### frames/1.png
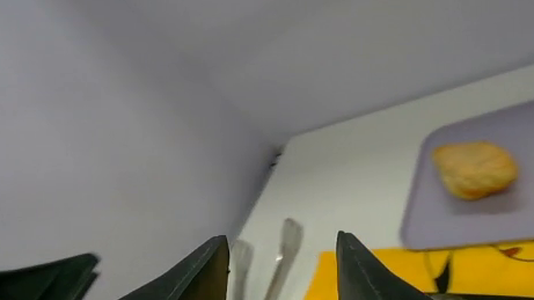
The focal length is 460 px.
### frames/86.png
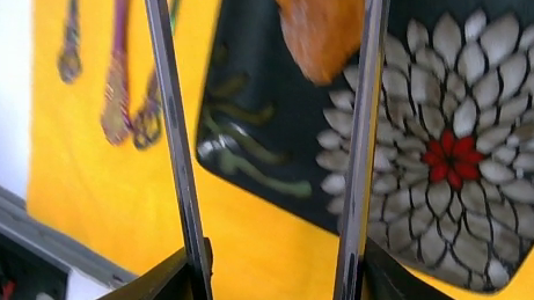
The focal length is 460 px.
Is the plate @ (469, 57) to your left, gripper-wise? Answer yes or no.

no

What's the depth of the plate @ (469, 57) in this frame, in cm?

21.6 cm

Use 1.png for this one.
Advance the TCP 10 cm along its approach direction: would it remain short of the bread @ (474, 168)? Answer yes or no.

yes

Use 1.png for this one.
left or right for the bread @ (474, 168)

right

